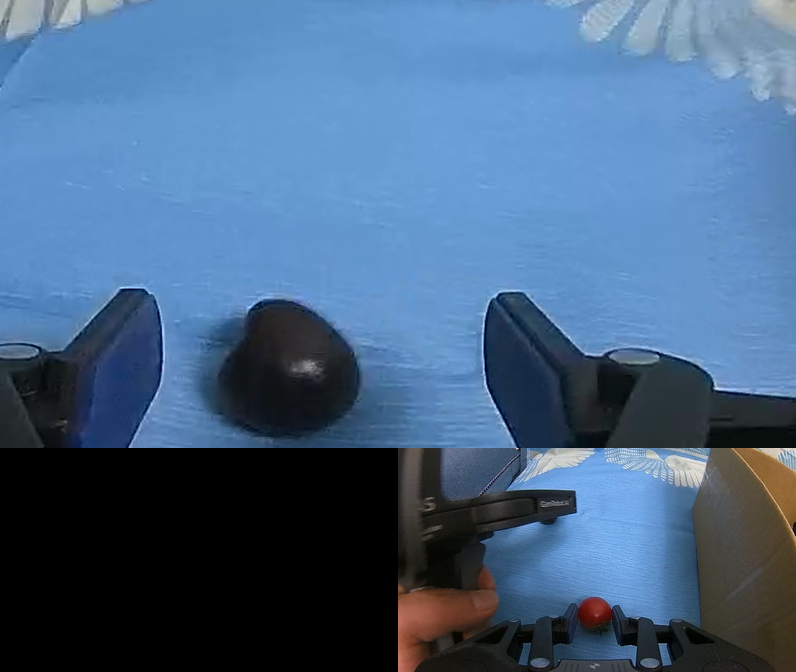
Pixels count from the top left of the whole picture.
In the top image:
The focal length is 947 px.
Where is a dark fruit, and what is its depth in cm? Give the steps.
Location: (289, 362)
Edge pixels: (233, 346), (352, 408)
Apparent size = sqrt((352 - 233)^2 + (408 - 346)^2) = 134 px
Physical size: about 2.8 cm
Depth = focal length * physical size / apparent size = 947 * 2.8 / 134 = 19.8 cm
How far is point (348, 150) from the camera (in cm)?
26.3
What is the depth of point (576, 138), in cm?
28.1
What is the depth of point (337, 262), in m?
0.231
